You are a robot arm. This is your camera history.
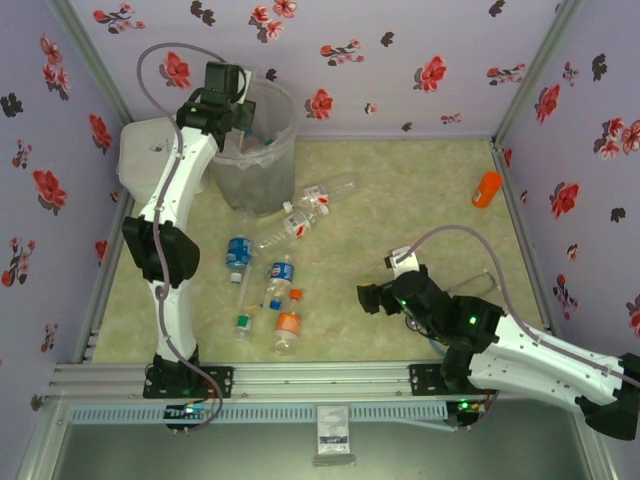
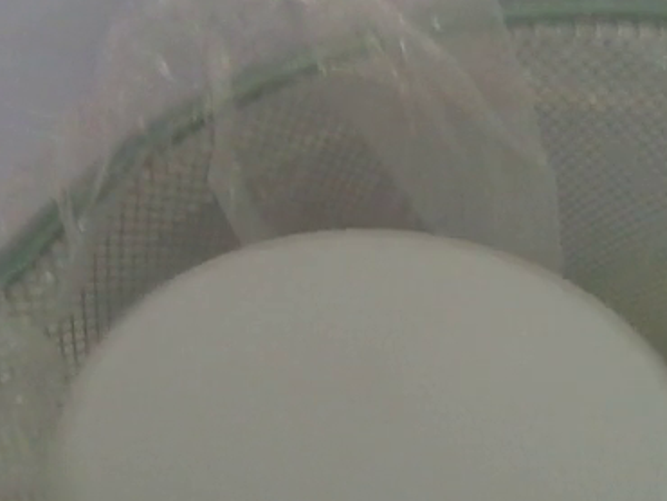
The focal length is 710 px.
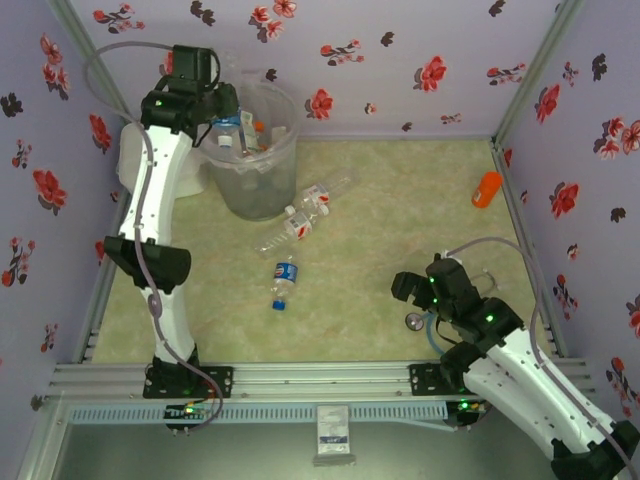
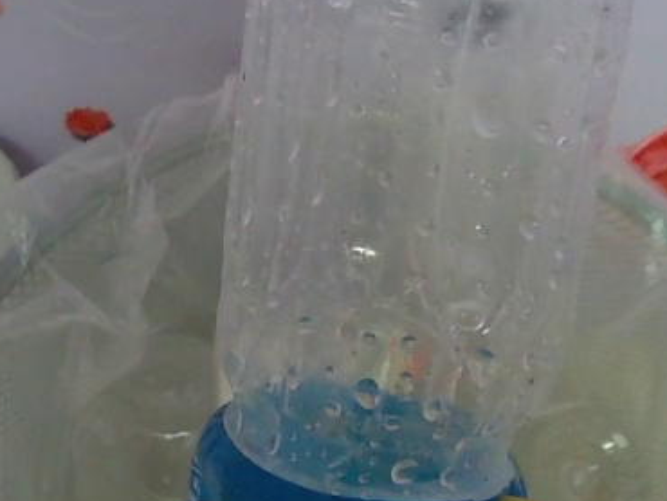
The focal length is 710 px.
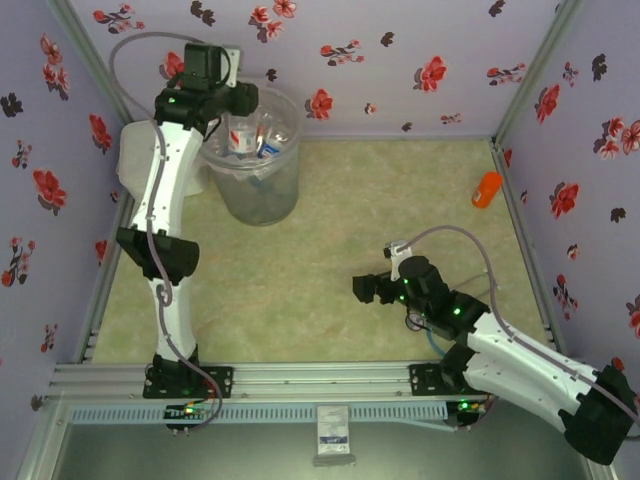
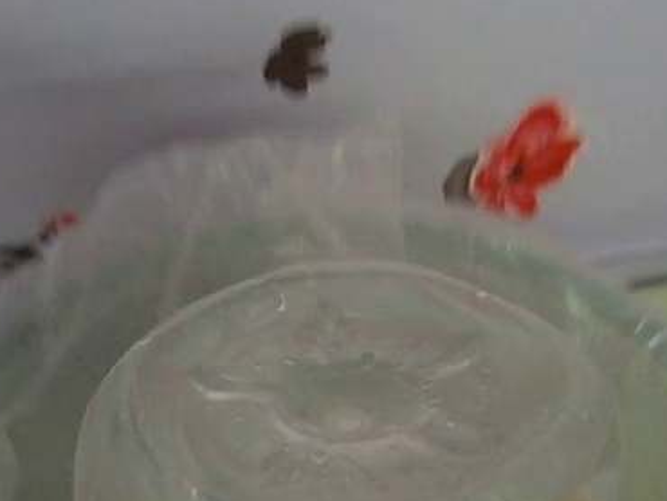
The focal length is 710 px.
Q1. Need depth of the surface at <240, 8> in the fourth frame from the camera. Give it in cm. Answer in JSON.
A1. {"answer_cm": 35.5}

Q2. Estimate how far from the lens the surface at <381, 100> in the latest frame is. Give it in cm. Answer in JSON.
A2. {"answer_cm": 37.3}

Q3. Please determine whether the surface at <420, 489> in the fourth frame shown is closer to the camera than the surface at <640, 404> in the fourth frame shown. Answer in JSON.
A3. {"answer": true}

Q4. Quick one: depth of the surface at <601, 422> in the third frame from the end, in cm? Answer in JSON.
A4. {"answer_cm": 26.9}

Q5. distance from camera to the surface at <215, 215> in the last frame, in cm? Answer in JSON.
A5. {"answer_cm": 23.1}

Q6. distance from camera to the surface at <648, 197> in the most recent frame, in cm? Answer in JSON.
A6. {"answer_cm": 50.3}

